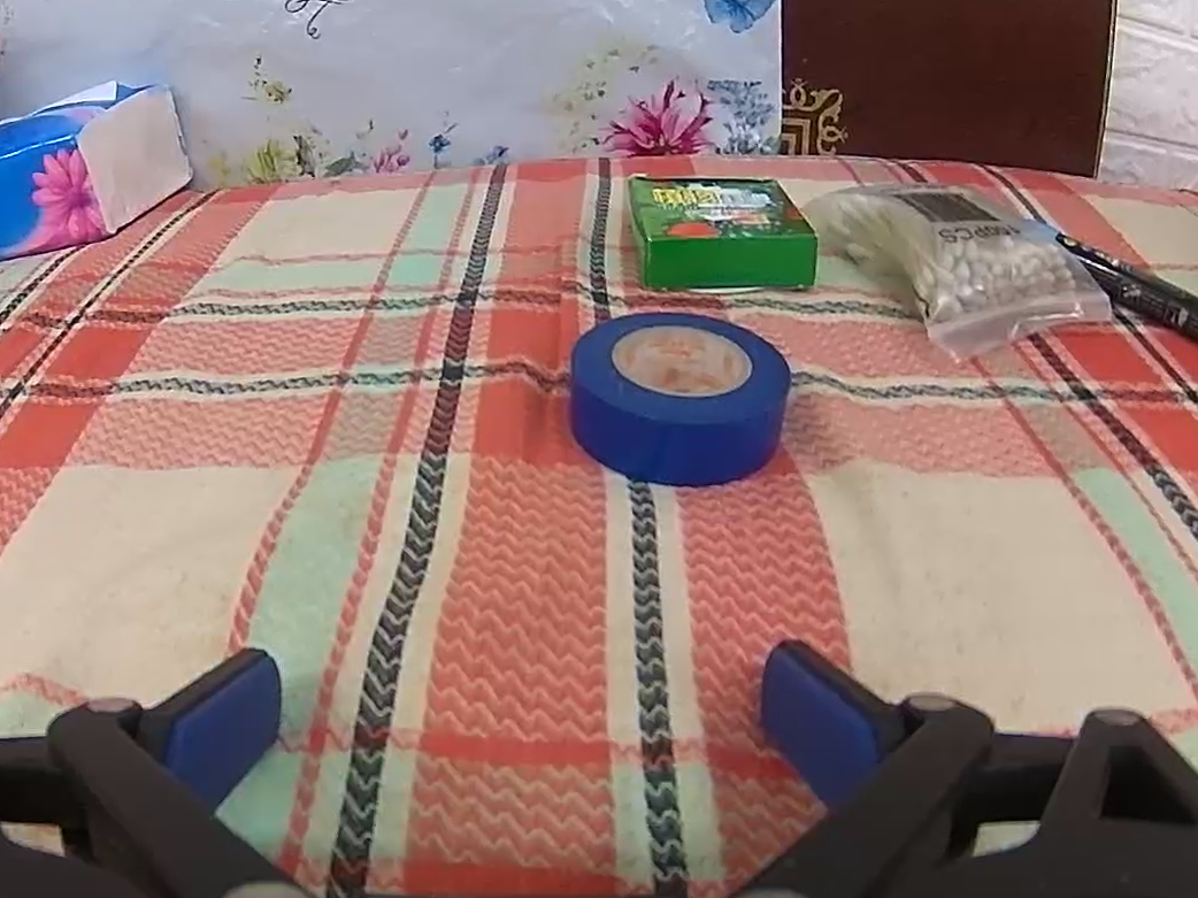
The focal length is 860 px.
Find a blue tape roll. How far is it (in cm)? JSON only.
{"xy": [680, 398], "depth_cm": 19.8}
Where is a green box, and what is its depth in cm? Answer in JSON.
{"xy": [720, 231], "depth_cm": 27.2}
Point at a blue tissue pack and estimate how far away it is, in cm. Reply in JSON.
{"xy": [53, 183], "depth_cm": 34.3}
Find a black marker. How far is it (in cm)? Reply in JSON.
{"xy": [1162, 298], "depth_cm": 24.9}
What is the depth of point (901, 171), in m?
0.366
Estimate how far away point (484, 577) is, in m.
0.174
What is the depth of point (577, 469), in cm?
20.2
